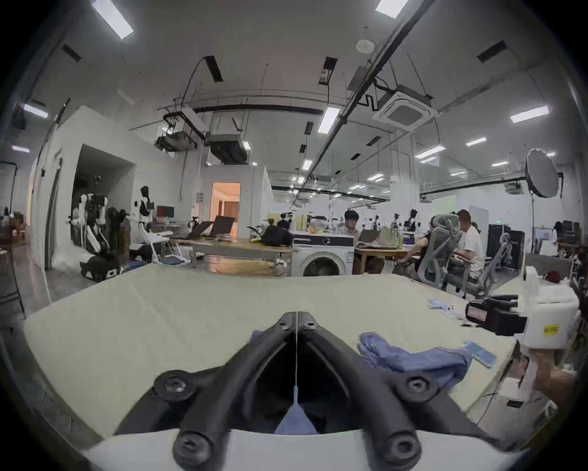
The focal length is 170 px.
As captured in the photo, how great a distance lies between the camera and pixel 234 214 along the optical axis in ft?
21.098

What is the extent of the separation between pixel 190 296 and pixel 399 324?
0.879 m

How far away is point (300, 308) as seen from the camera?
69.7cm

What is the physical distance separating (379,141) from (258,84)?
19.852 ft

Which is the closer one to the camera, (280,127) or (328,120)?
(328,120)

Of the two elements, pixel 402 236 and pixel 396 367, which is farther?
pixel 402 236

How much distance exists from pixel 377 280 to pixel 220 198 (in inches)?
255.85

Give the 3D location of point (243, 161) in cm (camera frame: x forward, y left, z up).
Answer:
(600.3, 191.5, 280.6)

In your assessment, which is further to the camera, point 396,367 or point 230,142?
point 230,142

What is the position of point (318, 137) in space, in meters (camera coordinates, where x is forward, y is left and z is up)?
(7.442, -1.133, 4.706)

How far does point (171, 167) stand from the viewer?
4.701 metres

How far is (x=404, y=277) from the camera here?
120.3 centimetres

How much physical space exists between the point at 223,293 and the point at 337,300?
1.826 feet

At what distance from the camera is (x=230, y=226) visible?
67.25 inches

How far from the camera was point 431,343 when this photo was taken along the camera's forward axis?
38.4cm

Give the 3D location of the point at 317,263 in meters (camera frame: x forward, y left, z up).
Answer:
(1.592, -0.211, -0.254)

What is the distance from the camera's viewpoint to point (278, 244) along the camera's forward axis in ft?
4.777

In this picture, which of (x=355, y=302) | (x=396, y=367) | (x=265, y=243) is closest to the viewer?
(x=396, y=367)

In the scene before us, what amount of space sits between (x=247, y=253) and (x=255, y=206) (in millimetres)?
5264

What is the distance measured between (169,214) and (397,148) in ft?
28.900

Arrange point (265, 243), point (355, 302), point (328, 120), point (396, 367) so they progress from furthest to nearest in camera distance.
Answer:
point (328, 120) > point (265, 243) > point (355, 302) > point (396, 367)

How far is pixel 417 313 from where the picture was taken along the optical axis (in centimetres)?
59.9

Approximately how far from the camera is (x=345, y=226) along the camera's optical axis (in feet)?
8.546
